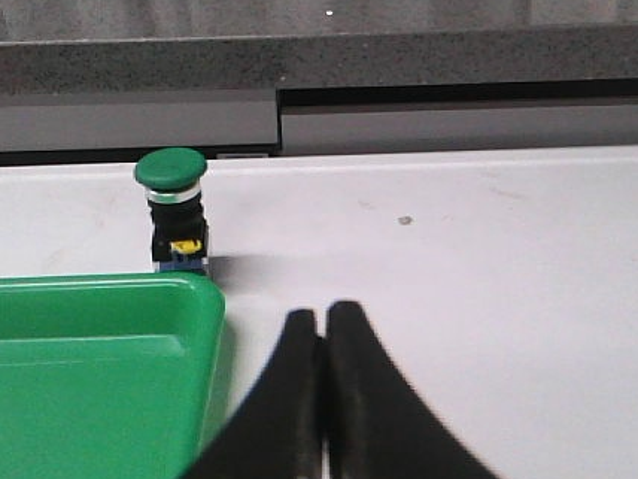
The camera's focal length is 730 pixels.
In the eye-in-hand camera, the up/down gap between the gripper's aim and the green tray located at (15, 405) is sixteen centimetres down.
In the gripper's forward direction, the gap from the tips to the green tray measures nineteen centimetres.
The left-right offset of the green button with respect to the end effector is eight centimetres to the left.
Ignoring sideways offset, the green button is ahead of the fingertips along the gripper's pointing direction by twenty-six centimetres.
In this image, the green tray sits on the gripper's left.
